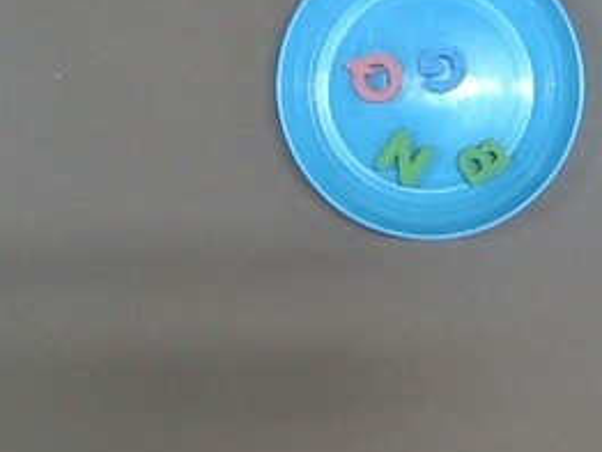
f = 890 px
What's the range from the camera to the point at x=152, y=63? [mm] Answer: I'd say 616 mm.
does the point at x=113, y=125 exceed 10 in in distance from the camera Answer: yes
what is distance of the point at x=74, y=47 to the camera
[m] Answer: 0.623 m, roughly.
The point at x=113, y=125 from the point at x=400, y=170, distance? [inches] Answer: I get 7.8 in.
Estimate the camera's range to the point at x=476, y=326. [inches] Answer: Somewhere near 23.4 in.
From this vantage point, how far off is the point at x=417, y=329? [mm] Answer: 601 mm.
